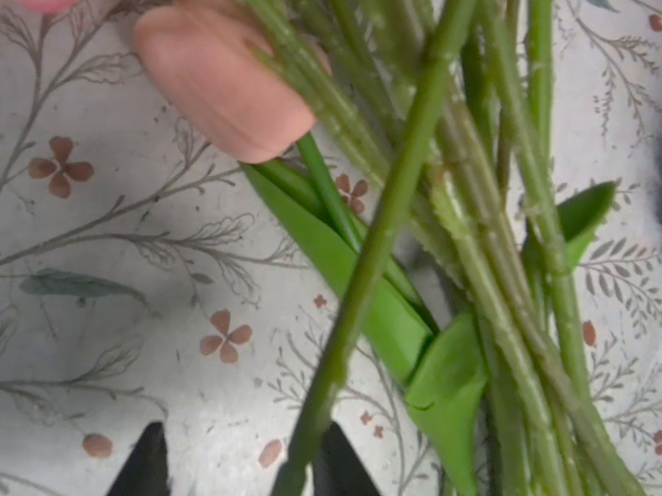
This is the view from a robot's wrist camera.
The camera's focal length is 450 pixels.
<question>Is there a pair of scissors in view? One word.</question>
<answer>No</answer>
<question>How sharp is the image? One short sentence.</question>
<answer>The image is somewhat soft and slightly blurry.</answer>
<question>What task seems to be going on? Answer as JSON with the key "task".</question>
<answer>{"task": "handling or arranging flower stems"}</answer>
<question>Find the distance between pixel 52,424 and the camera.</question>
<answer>0.109 meters</answer>
